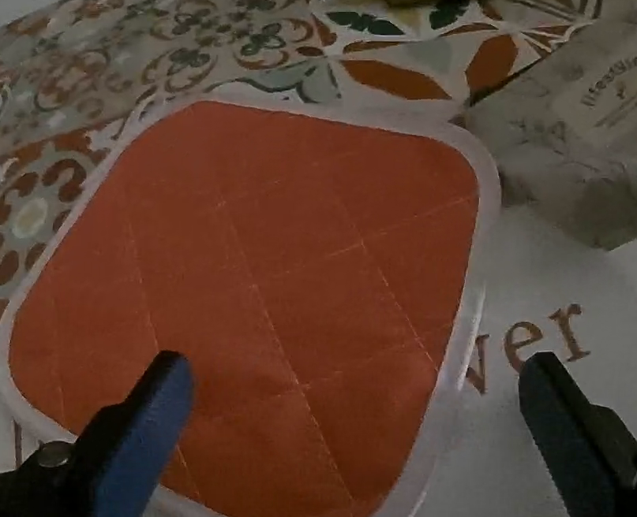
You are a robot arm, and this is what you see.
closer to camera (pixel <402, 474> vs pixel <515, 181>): pixel <402, 474>
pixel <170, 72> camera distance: 8.5 in
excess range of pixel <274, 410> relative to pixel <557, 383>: 1.2 in
